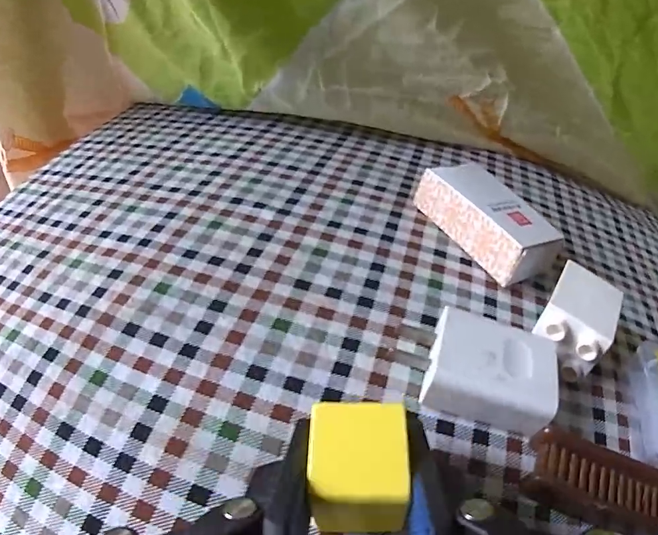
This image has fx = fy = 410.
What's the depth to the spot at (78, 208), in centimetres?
about 21 cm
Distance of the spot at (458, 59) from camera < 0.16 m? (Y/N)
N
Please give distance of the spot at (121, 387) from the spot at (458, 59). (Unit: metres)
about 0.28 m
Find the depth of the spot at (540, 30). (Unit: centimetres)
about 22 cm
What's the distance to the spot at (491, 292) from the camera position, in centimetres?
about 19 cm
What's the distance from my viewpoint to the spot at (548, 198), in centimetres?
about 27 cm
